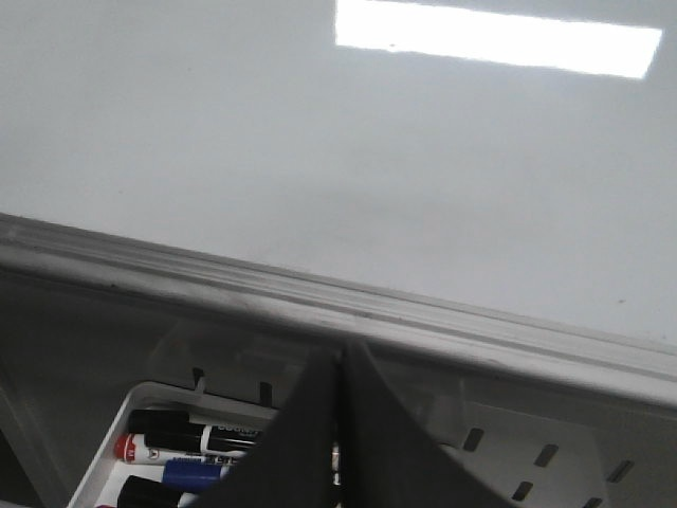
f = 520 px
The depth of the point at (469, 338) is 0.196 metres.
Of the point at (156, 457) and the point at (392, 332), the one in front from the camera's view is the point at (392, 332).
The camera is separated from the point at (499, 205) by 0.199 metres.
The distance from the camera to the point at (619, 212) is 0.195 metres.
